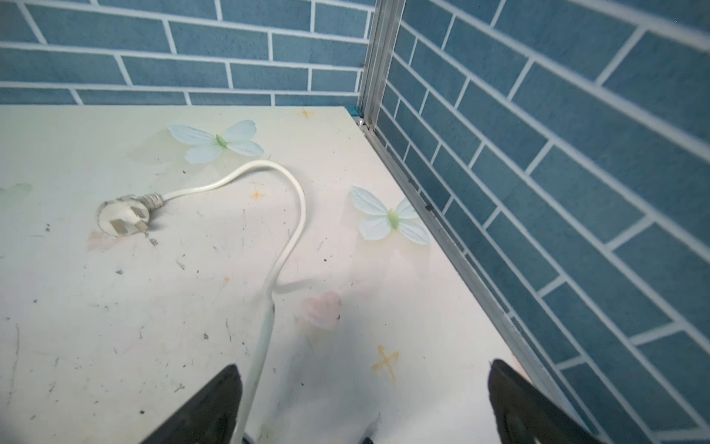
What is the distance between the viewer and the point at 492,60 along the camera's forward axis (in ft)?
0.921

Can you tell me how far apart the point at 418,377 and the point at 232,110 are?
1.351 ft

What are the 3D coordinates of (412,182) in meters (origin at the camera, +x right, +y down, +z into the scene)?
(0.089, -0.081, 0.437)

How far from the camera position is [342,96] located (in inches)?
19.19

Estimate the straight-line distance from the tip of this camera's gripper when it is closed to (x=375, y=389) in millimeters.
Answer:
117

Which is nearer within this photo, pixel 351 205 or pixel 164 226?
pixel 164 226

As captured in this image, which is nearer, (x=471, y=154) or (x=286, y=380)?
(x=286, y=380)

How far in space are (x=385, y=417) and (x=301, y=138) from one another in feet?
1.110

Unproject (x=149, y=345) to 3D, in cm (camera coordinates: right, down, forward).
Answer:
(-15.2, 7.5, 17.8)

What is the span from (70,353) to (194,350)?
0.074 m

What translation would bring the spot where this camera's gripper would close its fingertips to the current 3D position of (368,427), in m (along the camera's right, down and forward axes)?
(0.006, 0.079, 0.083)

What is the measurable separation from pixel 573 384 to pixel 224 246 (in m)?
0.381

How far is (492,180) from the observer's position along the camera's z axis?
307mm

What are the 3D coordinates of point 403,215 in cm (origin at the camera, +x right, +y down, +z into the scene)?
(5.4, -2.0, 32.2)

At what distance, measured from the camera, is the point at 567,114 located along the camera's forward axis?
9.02 inches

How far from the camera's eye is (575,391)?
26.3 centimetres

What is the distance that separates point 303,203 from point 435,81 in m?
0.254

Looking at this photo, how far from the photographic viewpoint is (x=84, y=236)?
216mm

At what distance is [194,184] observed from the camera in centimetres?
27.6

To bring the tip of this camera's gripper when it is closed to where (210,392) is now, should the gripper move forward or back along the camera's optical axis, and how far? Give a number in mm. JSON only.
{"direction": "back", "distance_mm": 17}

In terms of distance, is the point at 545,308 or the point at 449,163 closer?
the point at 545,308

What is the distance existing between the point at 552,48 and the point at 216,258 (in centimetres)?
35.7

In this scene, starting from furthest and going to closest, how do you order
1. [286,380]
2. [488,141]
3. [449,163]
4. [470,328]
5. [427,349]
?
1. [449,163]
2. [488,141]
3. [470,328]
4. [427,349]
5. [286,380]

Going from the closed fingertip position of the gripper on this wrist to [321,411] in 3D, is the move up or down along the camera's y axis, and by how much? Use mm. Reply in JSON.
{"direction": "down", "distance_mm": 68}

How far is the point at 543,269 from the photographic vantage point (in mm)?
272

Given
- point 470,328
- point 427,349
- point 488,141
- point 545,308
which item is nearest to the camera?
point 427,349

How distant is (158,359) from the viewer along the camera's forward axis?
174 mm
